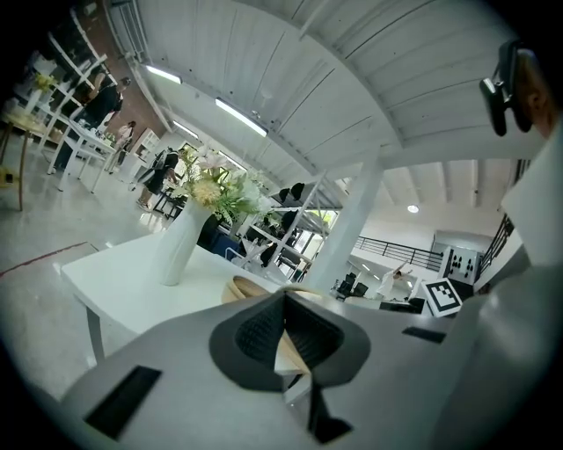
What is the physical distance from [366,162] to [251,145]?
3.051 metres

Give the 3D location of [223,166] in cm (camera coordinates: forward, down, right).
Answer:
(27.9, -13.8, -13.3)

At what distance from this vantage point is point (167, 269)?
0.255 m

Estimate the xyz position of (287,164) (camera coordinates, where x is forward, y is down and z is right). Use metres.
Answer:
(3.425, -1.673, 0.164)

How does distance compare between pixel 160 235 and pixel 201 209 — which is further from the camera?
pixel 160 235

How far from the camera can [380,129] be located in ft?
4.162

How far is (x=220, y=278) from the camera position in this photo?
49.8cm

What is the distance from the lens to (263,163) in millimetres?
4023

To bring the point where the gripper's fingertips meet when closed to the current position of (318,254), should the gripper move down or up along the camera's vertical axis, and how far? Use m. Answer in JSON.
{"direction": "down", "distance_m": 0.266}

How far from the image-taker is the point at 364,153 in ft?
5.740

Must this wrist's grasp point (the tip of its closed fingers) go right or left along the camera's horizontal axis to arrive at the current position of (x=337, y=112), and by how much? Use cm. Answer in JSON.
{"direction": "right", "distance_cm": 76.8}

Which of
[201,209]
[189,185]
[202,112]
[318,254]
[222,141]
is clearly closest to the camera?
[189,185]

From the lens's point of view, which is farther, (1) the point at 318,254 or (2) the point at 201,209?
(1) the point at 318,254

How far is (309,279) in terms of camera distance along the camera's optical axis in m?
1.338

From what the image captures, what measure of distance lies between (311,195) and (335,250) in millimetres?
624

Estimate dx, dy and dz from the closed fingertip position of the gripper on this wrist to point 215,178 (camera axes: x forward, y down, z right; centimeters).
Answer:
(17.1, -16.3, -15.9)

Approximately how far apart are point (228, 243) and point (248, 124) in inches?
83.70

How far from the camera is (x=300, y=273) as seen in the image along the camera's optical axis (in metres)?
3.926

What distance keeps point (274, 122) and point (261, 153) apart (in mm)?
1400

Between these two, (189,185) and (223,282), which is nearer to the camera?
(189,185)

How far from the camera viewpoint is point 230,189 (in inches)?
11.74

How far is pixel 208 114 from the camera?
272.8cm

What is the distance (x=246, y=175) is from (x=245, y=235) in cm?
294.0

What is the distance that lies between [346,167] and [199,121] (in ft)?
14.932

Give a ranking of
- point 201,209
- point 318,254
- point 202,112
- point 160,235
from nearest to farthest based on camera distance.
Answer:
point 201,209
point 160,235
point 318,254
point 202,112

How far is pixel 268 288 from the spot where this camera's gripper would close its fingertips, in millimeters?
675

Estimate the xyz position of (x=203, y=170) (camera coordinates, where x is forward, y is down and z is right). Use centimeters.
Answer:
(25.9, -12.5, -17.3)
